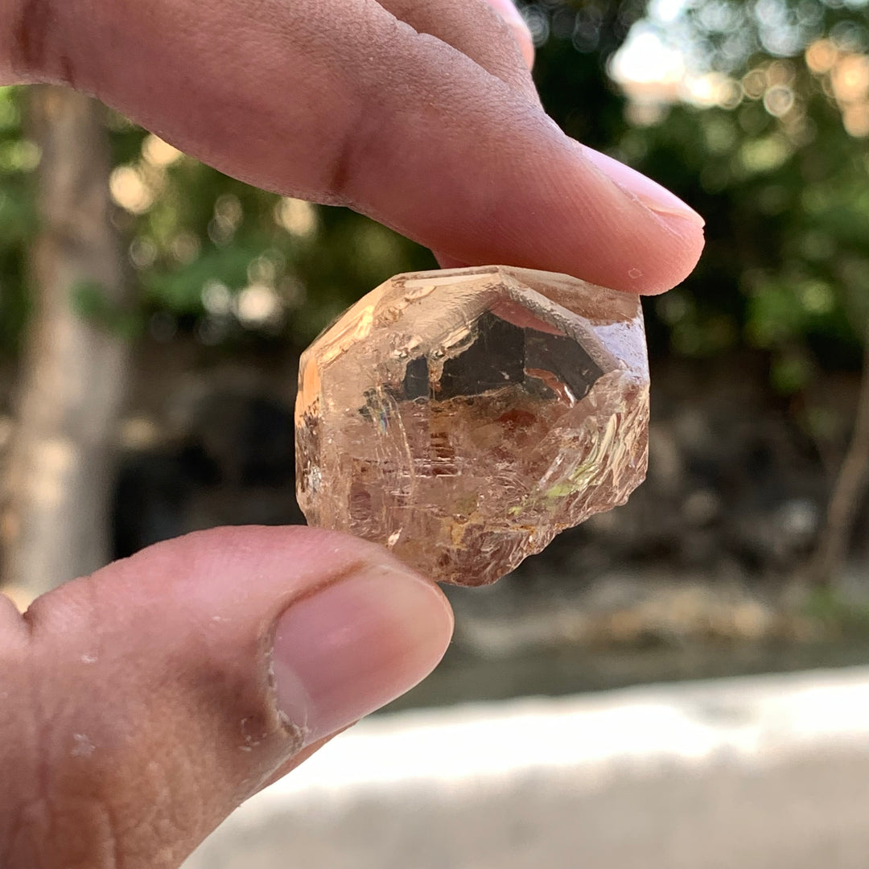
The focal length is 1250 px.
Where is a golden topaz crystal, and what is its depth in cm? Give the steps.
Location: (473, 414)
Opposite edges: (298, 469), (644, 365)
Apparent span = sqrt((644 - 298)^2 + (469 - 365)^2) = 361 px
Actual span ≈ 3.0 cm
Depth = focal length * actual span / apparent span = 1250 * 3.0 / 361 = 10.4 cm
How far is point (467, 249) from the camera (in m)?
0.120
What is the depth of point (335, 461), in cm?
10.6
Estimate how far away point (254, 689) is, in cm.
9.3
